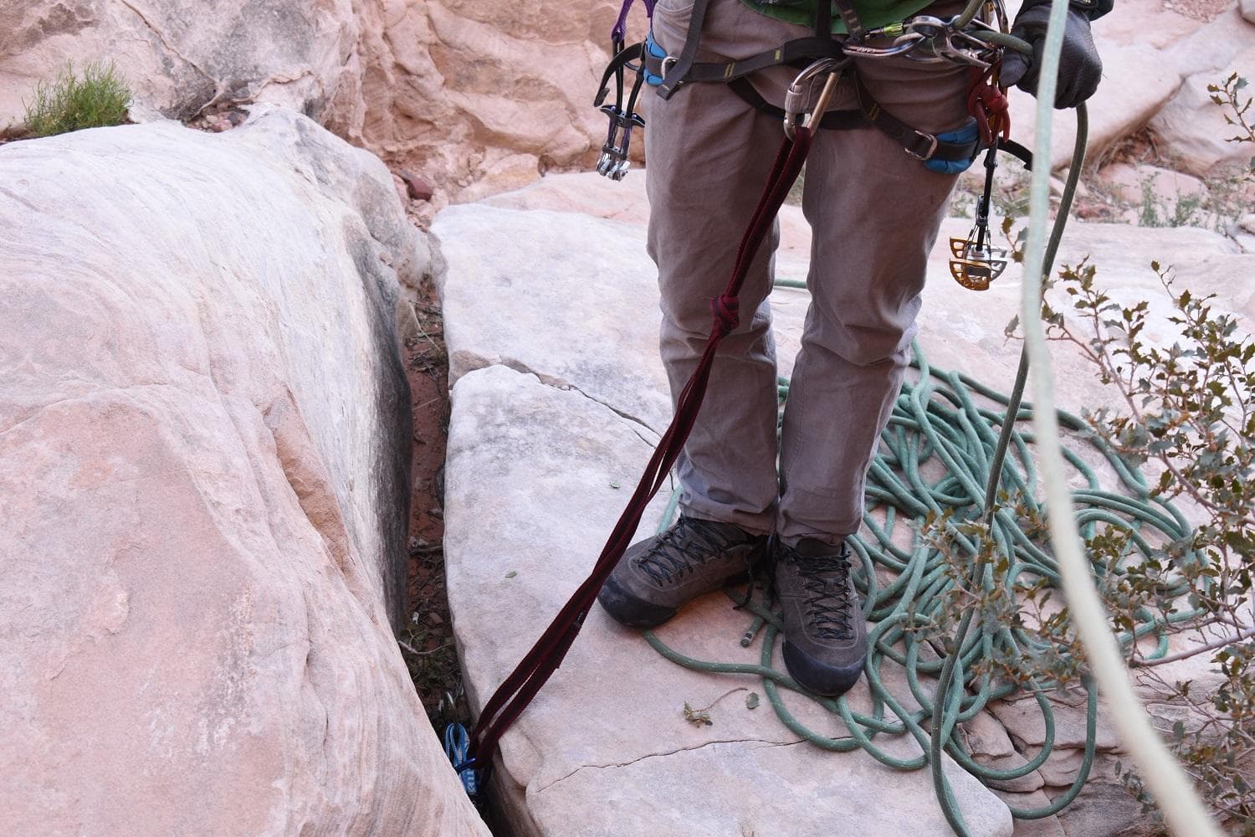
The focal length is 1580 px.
Prompt: Does the hiking boot at <678, 570> measure less than 0.2m from side to side? Return a boolean.
Response: true

Prompt: Compare the real-world size of the hiking boot at <678, 570> and the silver carabiner at <803, 88>. Which is larger?
Response: hiking boot

Prompt: Actual length of the maroon webbing sling at <649, 482>, please. Report lengths in metres.
Response: 1.03

